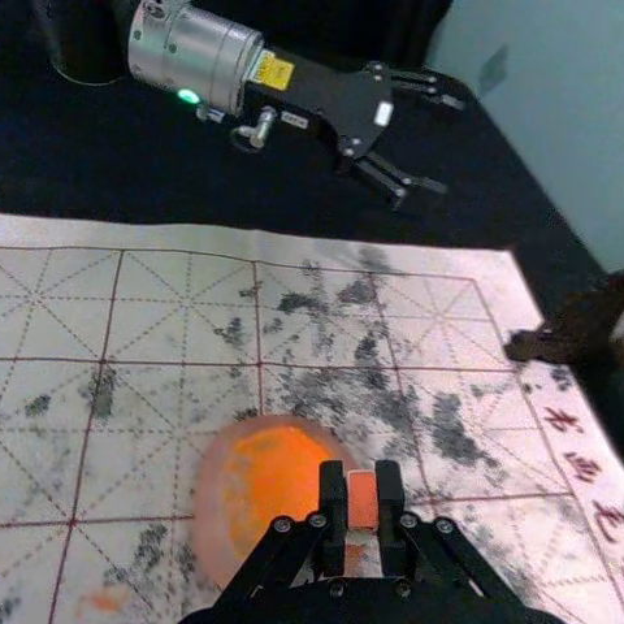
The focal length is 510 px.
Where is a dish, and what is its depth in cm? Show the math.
Pixel: (215, 511)
Edge pixels: (191, 535), (317, 427)
Apparent span = √((317 - 191)² + (535 - 427)²) = 166 px
Actual span ≈ 9.0 cm
Distance = focal length × actual span / apparent span = 510 × 9.0 / 166 = 27.7 cm
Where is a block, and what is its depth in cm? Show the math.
Pixel: (363, 489)
Edge pixels: (360, 469), (363, 529)
Apparent span = √((363 - 360)² + (529 - 469)²) = 60 px
Actual span ≈ 1.7 cm
Distance = focal length × actual span / apparent span = 510 × 1.7 / 60 = 14.4 cm
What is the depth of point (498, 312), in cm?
43.5
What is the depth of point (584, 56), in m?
0.552
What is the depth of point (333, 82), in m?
0.340
